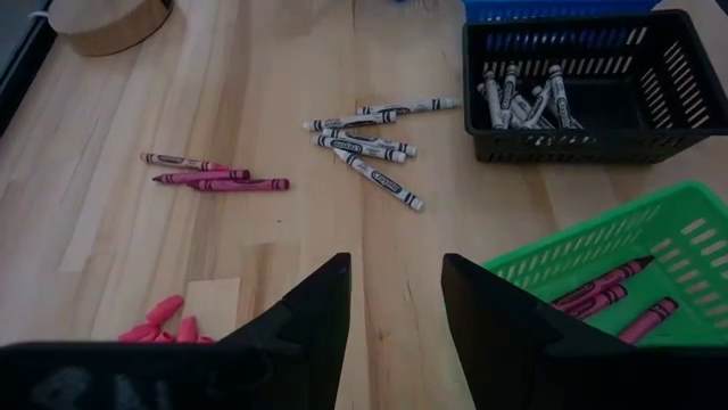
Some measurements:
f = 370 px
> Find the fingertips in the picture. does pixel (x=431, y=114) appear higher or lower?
Higher
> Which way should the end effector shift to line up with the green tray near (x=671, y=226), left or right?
Right
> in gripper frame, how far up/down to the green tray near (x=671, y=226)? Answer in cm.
Down by 2.8 cm
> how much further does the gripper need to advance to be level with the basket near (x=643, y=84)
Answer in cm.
Around 20.7 cm
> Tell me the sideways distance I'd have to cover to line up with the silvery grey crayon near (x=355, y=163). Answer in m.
Left by 0.020 m
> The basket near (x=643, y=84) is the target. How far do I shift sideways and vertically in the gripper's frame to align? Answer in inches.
Right by 8.1 in, up by 1.9 in
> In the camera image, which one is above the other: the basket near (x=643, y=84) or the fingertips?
The basket near (x=643, y=84)
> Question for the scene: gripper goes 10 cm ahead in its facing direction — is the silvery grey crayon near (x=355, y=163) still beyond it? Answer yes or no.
Yes
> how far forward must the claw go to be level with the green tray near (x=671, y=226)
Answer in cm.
Around 10.3 cm
